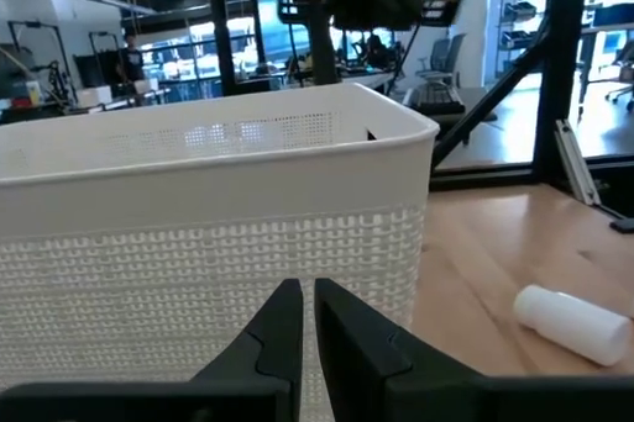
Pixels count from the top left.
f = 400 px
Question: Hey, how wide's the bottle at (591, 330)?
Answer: About 3.9 centimeters across.

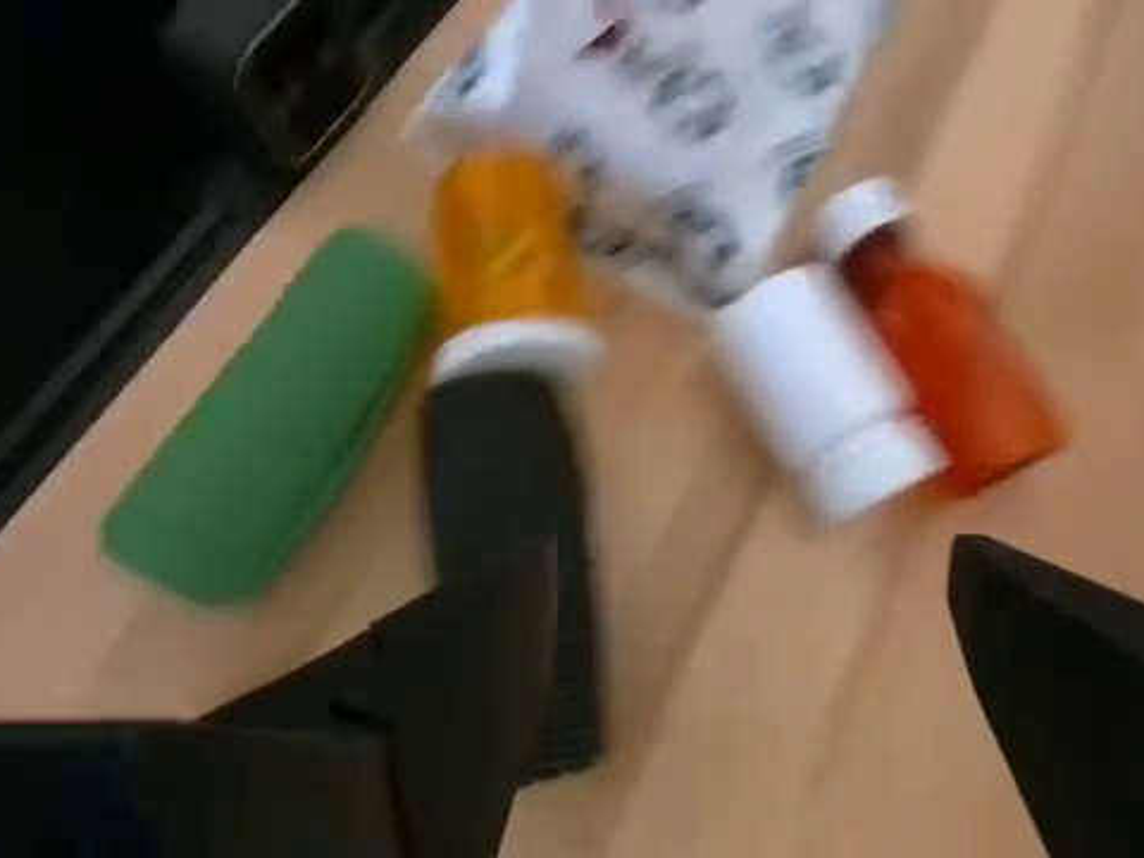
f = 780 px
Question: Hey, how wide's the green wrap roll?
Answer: About 4.3 centimeters across.

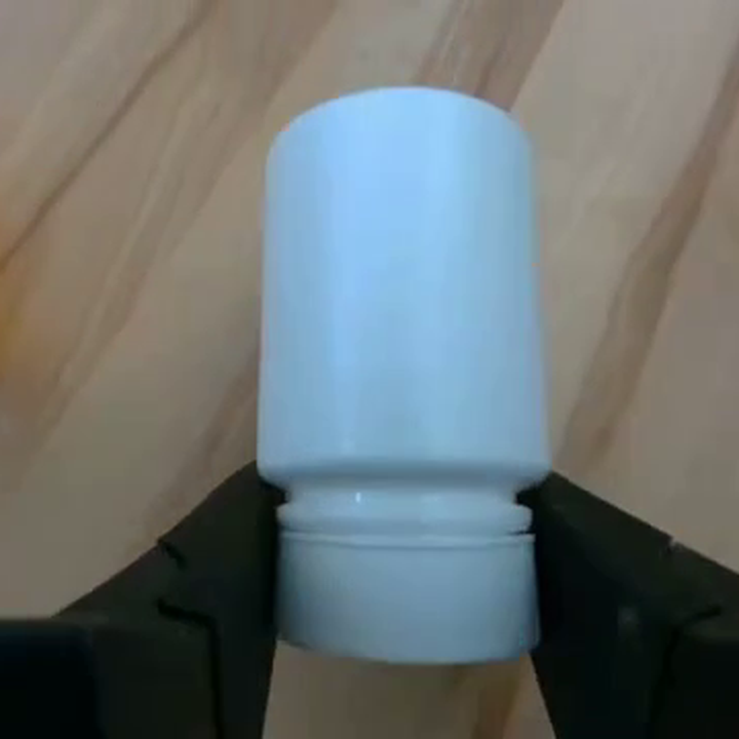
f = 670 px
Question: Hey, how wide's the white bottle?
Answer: About 3.9 centimeters across.

